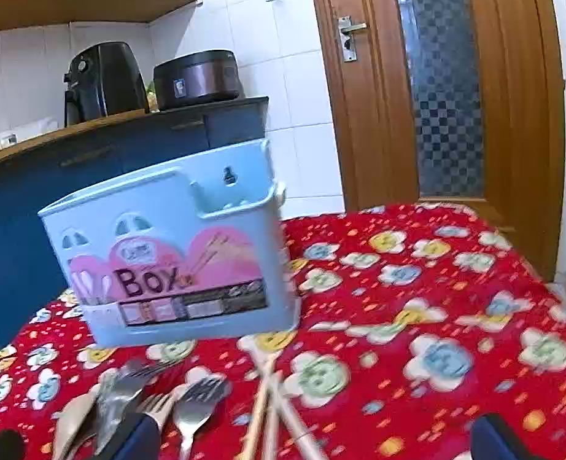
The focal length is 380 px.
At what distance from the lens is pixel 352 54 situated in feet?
4.19

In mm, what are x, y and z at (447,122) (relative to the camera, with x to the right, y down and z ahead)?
(576, -413, 1241)

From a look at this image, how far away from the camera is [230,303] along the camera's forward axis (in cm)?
27.2

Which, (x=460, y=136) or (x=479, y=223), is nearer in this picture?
(x=479, y=223)

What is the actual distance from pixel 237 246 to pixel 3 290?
1.928 ft

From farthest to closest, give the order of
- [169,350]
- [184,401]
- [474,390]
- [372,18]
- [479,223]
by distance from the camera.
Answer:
[372,18] > [479,223] > [169,350] > [184,401] > [474,390]

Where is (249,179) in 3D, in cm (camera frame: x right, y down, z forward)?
(-2.7, -4.1, 29.8)

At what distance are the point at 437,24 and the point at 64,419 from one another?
144.2 cm

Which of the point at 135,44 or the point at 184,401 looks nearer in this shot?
the point at 184,401

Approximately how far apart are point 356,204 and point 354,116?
1.138 ft

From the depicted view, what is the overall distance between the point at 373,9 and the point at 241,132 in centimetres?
67.4

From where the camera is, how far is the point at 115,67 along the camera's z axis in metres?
1.02

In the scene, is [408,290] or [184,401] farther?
[408,290]

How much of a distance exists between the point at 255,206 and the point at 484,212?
1288mm

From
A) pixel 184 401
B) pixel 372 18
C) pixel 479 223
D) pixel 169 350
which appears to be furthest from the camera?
pixel 372 18

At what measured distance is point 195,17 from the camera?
1.47 m

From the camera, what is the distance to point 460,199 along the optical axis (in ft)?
4.29

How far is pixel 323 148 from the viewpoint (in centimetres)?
148.2

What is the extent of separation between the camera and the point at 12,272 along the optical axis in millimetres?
584

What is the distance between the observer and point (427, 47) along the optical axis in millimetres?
1170

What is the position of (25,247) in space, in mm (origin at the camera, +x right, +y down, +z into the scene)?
(-505, 6, 615)

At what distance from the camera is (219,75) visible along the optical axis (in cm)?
127.2

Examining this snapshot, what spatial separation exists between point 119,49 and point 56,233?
1.02 meters
